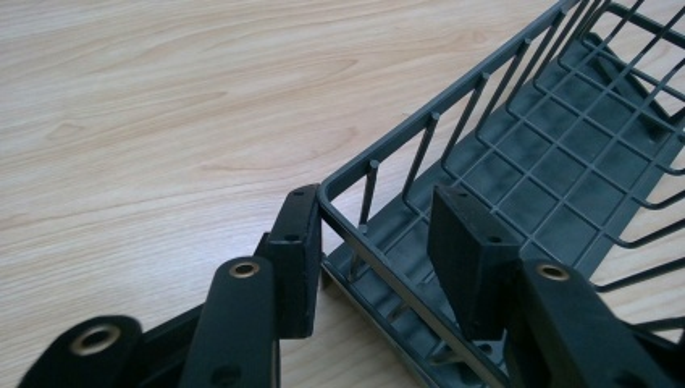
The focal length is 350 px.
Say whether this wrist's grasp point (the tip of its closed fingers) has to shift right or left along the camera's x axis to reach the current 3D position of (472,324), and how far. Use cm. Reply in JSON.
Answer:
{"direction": "right", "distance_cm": 1.8}

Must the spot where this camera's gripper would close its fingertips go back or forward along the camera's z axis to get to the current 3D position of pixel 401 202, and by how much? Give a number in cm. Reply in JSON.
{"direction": "forward", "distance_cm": 7.3}

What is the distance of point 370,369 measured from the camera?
0.546ft

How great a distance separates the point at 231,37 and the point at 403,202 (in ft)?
0.624

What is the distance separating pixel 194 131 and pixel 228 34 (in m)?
0.095

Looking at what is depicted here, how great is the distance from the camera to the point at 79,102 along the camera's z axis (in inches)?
9.19

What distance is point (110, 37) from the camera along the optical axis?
26.4 centimetres

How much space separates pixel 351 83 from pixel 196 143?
0.114 m

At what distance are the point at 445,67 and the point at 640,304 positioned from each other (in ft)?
0.626

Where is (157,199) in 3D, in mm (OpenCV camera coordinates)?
(-106, 4, 202)

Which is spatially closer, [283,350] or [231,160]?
[283,350]

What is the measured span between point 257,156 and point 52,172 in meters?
0.122

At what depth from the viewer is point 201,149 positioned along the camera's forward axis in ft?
0.719

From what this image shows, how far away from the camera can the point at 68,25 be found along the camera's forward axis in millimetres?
269

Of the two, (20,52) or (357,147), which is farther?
(20,52)

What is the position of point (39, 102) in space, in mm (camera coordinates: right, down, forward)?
(-202, -61, 232)

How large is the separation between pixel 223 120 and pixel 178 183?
0.171ft

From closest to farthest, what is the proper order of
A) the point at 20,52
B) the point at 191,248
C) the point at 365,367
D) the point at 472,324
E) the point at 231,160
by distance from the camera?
1. the point at 472,324
2. the point at 365,367
3. the point at 191,248
4. the point at 231,160
5. the point at 20,52

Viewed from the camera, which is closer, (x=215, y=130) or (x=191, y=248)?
(x=191, y=248)

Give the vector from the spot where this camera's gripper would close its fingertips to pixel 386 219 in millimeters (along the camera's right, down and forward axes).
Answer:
(13, 6, 67)

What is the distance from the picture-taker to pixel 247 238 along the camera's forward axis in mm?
193

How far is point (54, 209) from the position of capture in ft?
0.644

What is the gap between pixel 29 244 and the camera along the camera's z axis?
186 millimetres

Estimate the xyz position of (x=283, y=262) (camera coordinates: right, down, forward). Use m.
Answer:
(-0.012, 0.015, 0.074)

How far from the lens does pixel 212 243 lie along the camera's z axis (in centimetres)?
19.1

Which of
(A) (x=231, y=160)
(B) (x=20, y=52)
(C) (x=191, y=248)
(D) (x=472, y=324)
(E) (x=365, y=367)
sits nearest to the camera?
(D) (x=472, y=324)

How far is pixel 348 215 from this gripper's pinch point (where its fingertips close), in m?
0.090
